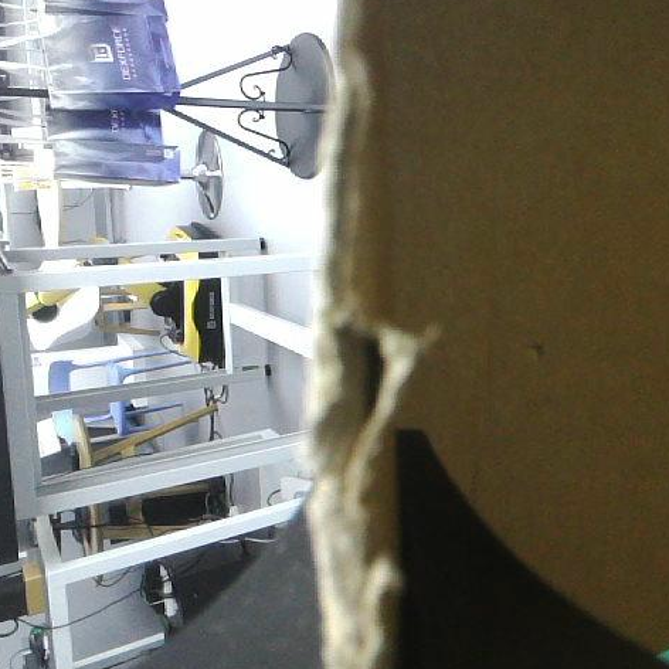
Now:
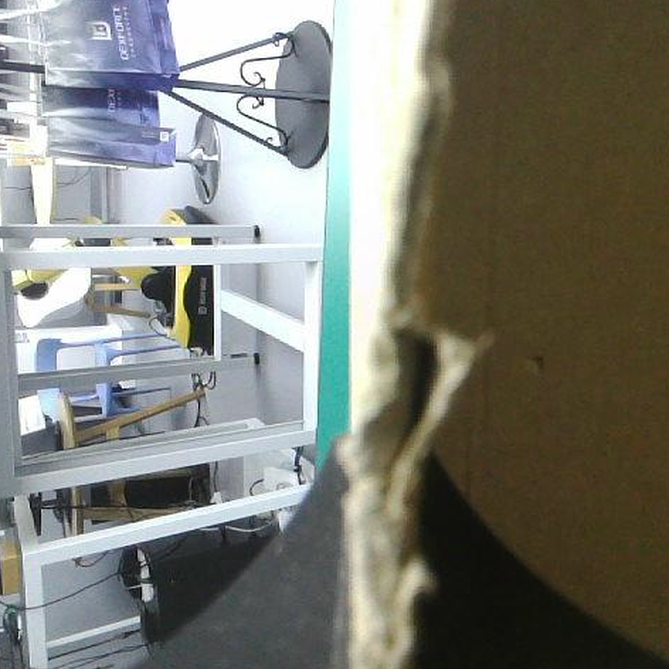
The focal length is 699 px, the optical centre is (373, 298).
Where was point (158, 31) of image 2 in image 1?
[158, 51]
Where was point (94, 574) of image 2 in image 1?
[117, 591]
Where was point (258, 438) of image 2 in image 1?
[272, 448]
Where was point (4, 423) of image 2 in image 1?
[24, 444]
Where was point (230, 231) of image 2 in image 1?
[236, 244]
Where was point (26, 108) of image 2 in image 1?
[30, 133]
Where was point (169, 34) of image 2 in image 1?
[169, 53]
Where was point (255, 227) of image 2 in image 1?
[261, 239]
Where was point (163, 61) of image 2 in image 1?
[165, 80]
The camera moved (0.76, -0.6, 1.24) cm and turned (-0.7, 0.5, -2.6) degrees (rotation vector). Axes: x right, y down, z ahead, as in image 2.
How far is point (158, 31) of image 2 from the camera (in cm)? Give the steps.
In image 1: (158, 51)
Lens distortion: small
Without the rotation = (158, 51) rotated by (0.7, -0.5, 2.6) degrees = (162, 31)
Disparity in x = 162 - 158 = 4 px, too small to triangulate
Estimated depth ~ 217.8 cm
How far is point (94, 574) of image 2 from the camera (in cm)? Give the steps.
In image 1: (117, 591)
Lens distortion: small
Without the rotation = (117, 591) rotated by (0.7, -0.5, 2.6) degrees = (99, 570)
Disparity in x = 99 - 94 = 5 px, too small to triangulate
Estimated depth ~ 237.0 cm
